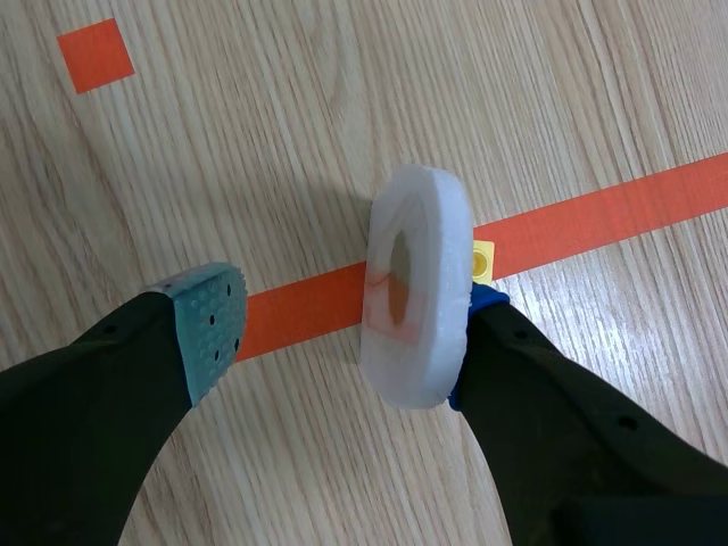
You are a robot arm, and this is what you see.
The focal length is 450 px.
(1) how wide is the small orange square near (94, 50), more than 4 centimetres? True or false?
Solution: False.
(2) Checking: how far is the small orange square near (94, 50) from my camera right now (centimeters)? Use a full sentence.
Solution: The range from the camera to the small orange square near (94, 50) is 15.0 centimetres.
